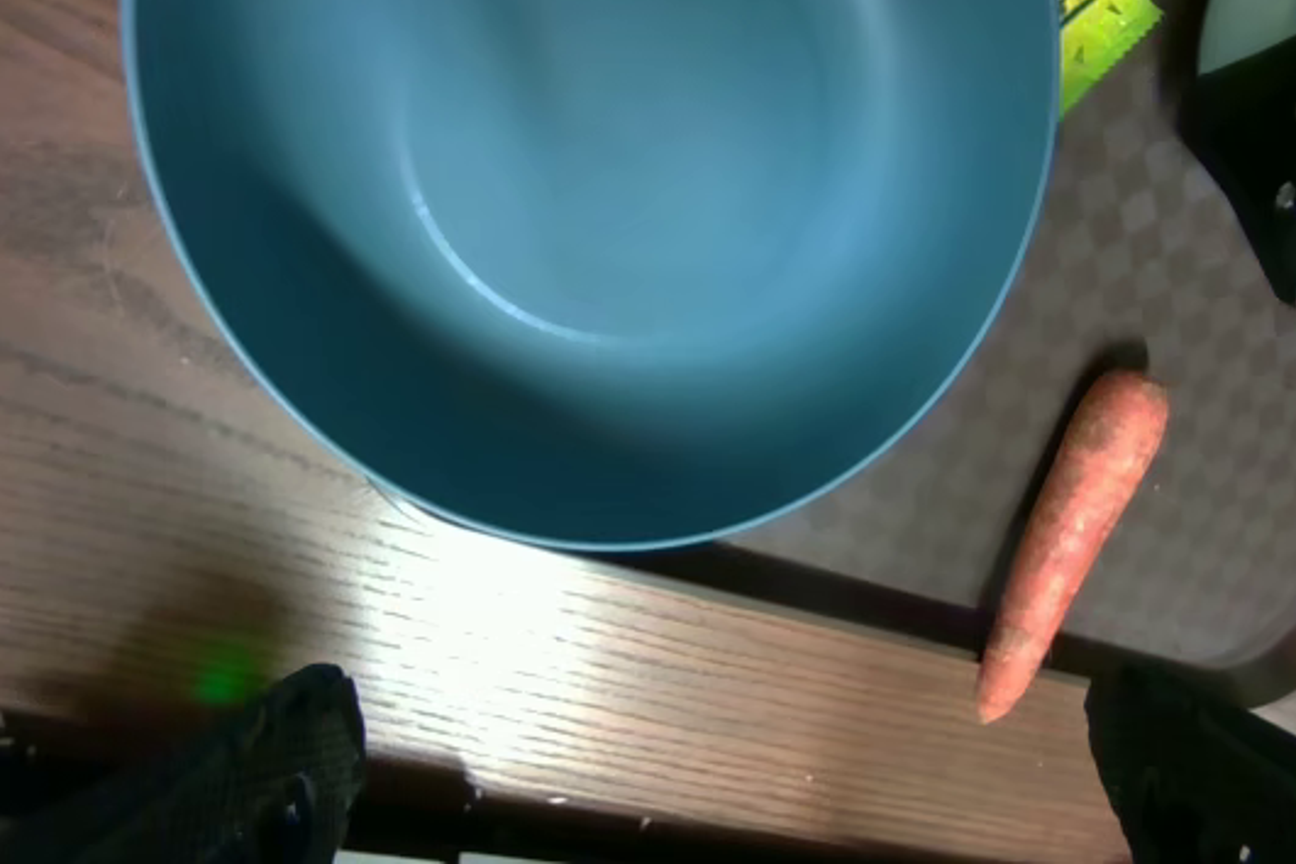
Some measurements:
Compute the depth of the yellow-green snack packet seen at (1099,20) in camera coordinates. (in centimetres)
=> It's about 22.6 cm away.
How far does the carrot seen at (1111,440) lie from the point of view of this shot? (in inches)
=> Roughly 10.3 in from the viewpoint.
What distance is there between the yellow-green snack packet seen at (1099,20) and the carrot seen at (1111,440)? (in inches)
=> Somewhere around 5.0 in.
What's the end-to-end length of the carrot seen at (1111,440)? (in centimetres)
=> Somewhere around 13.3 cm.
